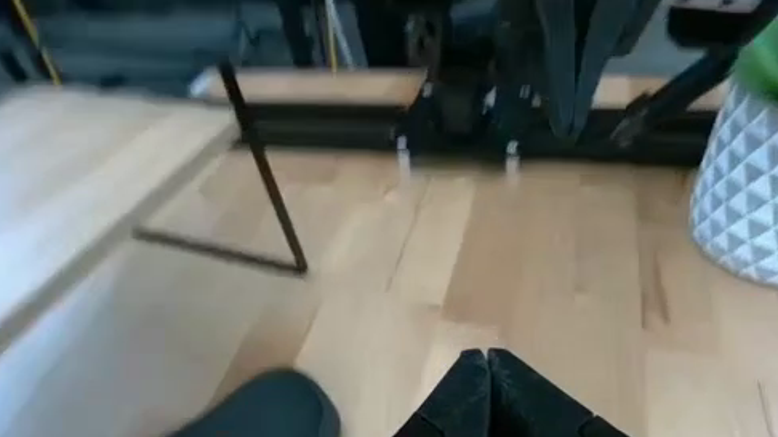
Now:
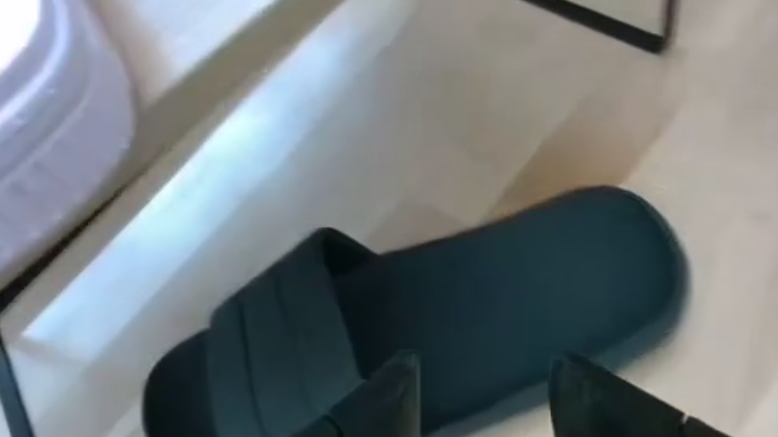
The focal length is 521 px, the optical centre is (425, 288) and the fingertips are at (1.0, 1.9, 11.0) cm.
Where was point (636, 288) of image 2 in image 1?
[304, 428]
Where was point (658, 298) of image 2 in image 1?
[315, 428]
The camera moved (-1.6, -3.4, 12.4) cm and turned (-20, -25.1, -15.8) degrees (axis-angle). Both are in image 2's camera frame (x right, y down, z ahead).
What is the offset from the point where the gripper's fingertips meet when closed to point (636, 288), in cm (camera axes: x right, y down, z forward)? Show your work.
In image 1: (304, 428)
Lens distortion: small
Corrected for the turn = (304, 428) rotated by (20, 25.1, 15.8) degrees = (528, 236)
Disparity in x = 528 - 636 = -108 px
Pixels from centre = 528 - 425 = 103 px
Depth = (focal length * move right - pixels from centre * move ahead) / disparity = (521 * (-1.6) - 103 * 12.4) / (-108) = (-833.6 - 1277.2) / (-108) = -2110.8 / (-108) = 19.5 cm
Right of the camera = (x - centre x) * depth / focal length = (636 - 425) * 19.5 / 521 = 7.9 cm
Down from the camera = (y - centre y) * depth / focal length = (288 - 288) * 19.5 / 521 = 0.0 cm
Offset = (right, down, depth) - fingertips = (7.9, 0.0, 19.5) - (1.0, 1.9, 11.0) = (6.9, -1.9, 8.5) cm
Would closing now pinch that exact spot? no
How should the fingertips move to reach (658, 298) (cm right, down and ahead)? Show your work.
In image 1: (315, 428)
Lens distortion: small
Corrected for the turn = (315, 428) rotated by (20, 25.1, 15.8) degrees = (538, 240)
Disparity in x = 538 - 658 = -120 px
Pixels from centre = 538 - 425 = 113 px
Depth = (focal length * move right - pixels from centre * move ahead) / disparity = (521 * (-1.6) - 113 * 12.4) / (-120) = (-833.6 - 1401.2) / (-120) = -2234.8 / (-120) = 18.6 cm
Right of the camera = (x - centre x) * depth / focal length = (658 - 425) * 18.6 / 521 = 8.3 cm
Down from the camera = (y - centre y) * depth / focal length = (298 - 288) * 18.6 / 521 = 0.4 cm
Offset = (right, down, depth) - fingertips = (8.3, 0.4, 18.6) - (1.0, 1.9, 11.0) = (7.3, -1.5, 7.6) cm
Would closing now pinch that exact spot? no
